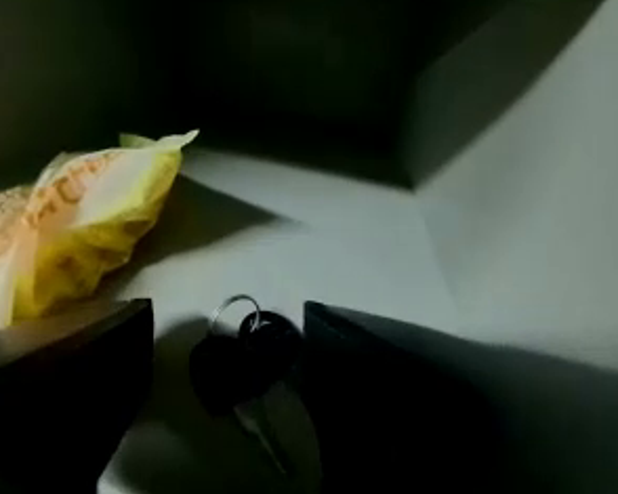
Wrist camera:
**Question:** Estimate the camera's range to the yellow snack bag near column 49, row 225.
**Answer:** 3.6 in

**Question:** Between the spot at pixel column 484, row 232 and the spot at pixel column 371, row 244, which is at greater depth?
**Answer:** the spot at pixel column 371, row 244

**Question:** Need to know the nearer one: the spot at pixel column 34, row 137 or the spot at pixel column 101, row 66.
**Answer:** the spot at pixel column 34, row 137

**Question:** The spot at pixel column 465, row 120 vs the spot at pixel column 324, row 171: is the first one farther from the camera? True or false?
**Answer:** false

**Question:** Estimate the distance from the camera to the spot at pixel column 291, row 234.
**Answer:** 7.8 in

**Question:** How far does the spot at pixel column 291, row 234 sit from the yellow snack bag near column 49, row 225?
**Answer:** 5.2 in

**Question:** Not the pixel distance, the real one: how far is the spot at pixel column 484, row 232 from the spot at pixel column 465, row 120?
**Answer:** 3.0 in

